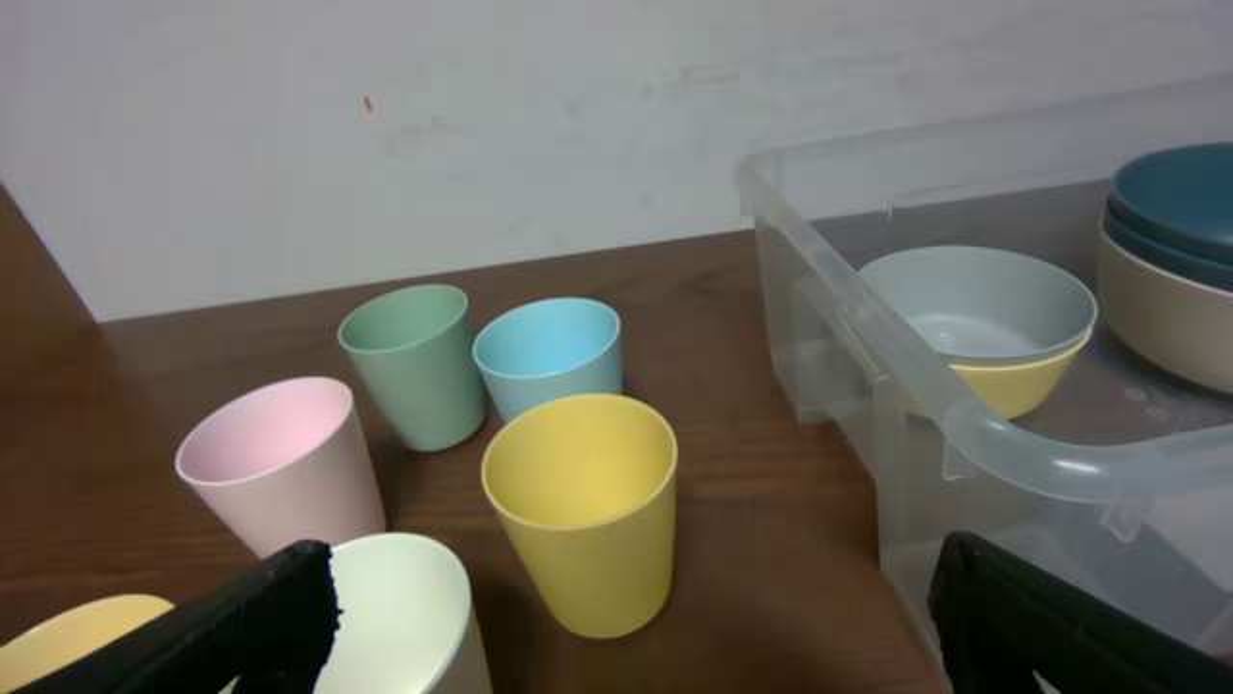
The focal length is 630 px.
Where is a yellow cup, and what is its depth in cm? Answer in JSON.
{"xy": [580, 461], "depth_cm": 28.5}
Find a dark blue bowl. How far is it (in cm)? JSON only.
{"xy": [1170, 199], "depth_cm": 32.9}
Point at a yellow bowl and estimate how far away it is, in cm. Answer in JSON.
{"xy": [101, 619], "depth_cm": 21.2}
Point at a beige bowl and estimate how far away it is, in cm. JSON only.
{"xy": [1166, 311], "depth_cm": 30.5}
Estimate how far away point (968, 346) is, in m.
0.366
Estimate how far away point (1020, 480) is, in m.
0.146
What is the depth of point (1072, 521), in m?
0.155
